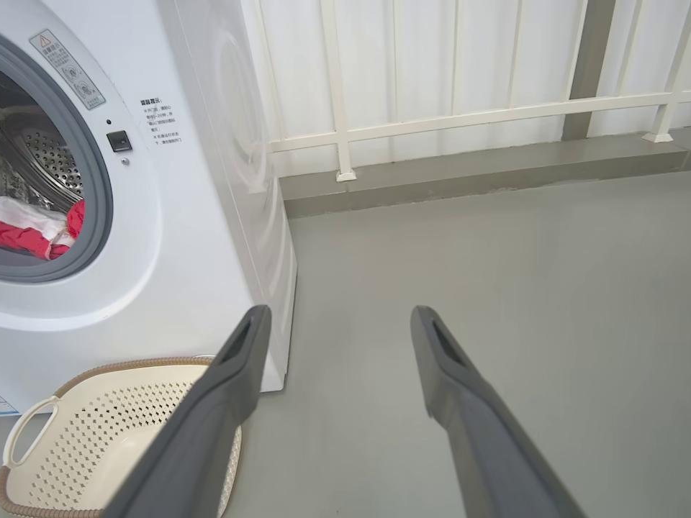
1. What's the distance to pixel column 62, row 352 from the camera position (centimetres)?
Depth: 52.1 centimetres.
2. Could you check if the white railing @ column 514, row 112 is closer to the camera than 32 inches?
No
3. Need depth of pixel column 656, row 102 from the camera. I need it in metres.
I'd estimate 1.137 metres.
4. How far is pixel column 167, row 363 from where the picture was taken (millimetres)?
Around 529 millimetres.
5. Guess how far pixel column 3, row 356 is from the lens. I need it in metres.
About 0.522 metres from the camera.
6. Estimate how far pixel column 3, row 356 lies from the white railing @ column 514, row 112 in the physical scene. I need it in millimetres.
It comes to 1400 millimetres.
